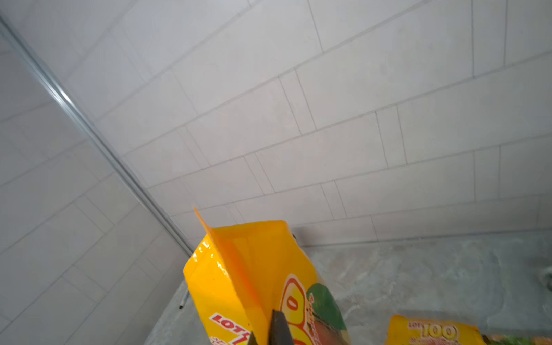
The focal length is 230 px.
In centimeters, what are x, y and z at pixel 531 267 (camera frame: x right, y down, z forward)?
(47.2, 16.4, 42.6)

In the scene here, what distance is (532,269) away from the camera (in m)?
0.424

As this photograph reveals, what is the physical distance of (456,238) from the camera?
20.86 inches

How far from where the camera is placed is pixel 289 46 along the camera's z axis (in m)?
0.456

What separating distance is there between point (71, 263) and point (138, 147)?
0.372m

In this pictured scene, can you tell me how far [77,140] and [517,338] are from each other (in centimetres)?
111.3

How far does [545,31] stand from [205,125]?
2.043 ft

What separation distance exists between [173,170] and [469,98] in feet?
2.468

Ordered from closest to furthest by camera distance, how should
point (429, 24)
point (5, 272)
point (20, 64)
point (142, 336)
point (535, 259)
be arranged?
point (429, 24) → point (535, 259) → point (5, 272) → point (20, 64) → point (142, 336)

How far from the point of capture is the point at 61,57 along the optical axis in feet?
2.090

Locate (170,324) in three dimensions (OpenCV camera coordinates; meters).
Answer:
(-0.339, 0.455, 0.690)

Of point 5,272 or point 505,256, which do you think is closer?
point 505,256

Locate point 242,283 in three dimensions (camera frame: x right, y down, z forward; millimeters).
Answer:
(-13, 41, 86)

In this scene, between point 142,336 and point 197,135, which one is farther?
point 142,336

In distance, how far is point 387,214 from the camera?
0.585 m

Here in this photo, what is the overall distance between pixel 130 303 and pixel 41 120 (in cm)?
59.1

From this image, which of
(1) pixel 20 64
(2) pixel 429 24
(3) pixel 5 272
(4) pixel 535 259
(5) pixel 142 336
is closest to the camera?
(2) pixel 429 24

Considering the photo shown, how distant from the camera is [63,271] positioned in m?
0.617

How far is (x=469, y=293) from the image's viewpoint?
0.430 m

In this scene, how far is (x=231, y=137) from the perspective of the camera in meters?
0.609

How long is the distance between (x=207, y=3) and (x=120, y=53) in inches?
10.85

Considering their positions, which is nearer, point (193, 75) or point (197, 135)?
point (193, 75)

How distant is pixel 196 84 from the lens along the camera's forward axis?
0.558m
